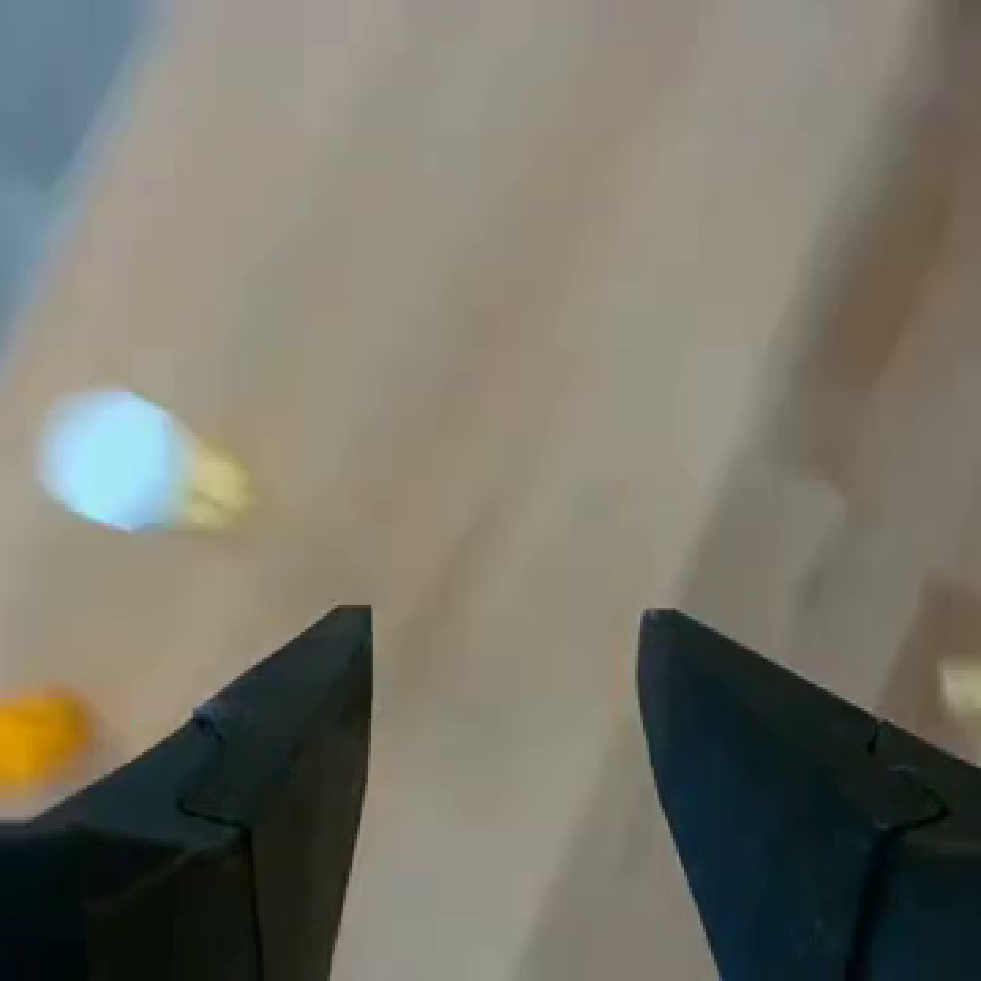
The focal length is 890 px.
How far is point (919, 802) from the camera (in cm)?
6.2
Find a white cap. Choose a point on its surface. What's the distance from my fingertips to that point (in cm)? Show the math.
Where the fingertips would meet: at (524, 652), depth ≈ 11.0 cm
White cap: at (118, 450), depth ≈ 17.4 cm
Forward = object depth − fingertip depth = 17.4 − 11.0 = 6.4 cm
Right of the fingertips ≈ -7.4 cm
Down from the fingertips ≈ -2.8 cm
Distance = √(forward² + right² + down²) = √(6.4² + (-7.4)² + (-2.8)²) = 10.2 cm
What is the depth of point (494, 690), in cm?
22.6
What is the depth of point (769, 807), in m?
0.075
